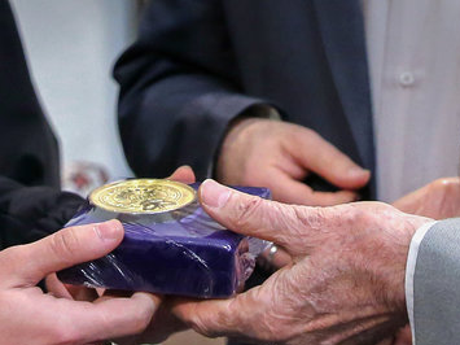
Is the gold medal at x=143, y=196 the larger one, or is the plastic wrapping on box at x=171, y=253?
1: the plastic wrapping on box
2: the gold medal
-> 1: the plastic wrapping on box
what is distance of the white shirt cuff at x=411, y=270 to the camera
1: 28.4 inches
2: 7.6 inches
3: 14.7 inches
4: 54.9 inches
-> 1: 28.4 inches
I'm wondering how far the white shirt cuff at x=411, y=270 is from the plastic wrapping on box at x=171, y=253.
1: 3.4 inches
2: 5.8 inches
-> 2: 5.8 inches
